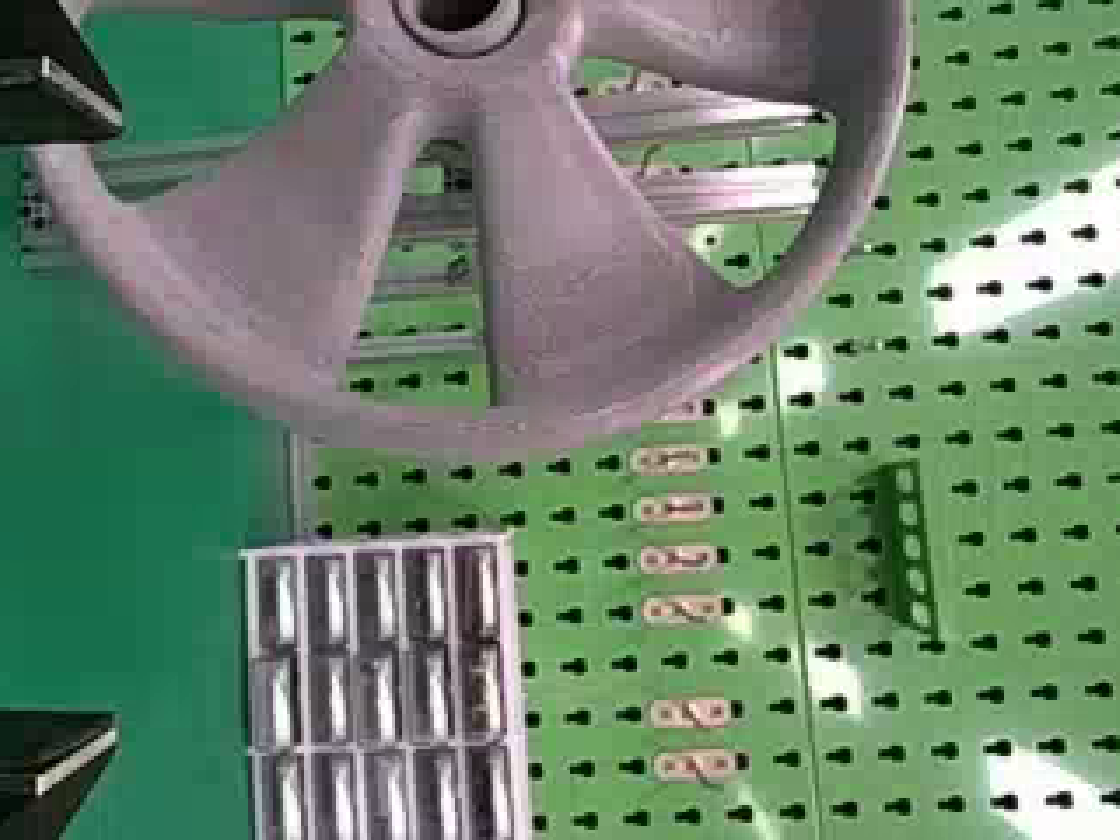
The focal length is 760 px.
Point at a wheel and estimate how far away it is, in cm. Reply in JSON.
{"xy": [243, 257], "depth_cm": 24.3}
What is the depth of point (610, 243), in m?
0.247
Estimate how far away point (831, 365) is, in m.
0.764
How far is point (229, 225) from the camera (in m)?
0.242
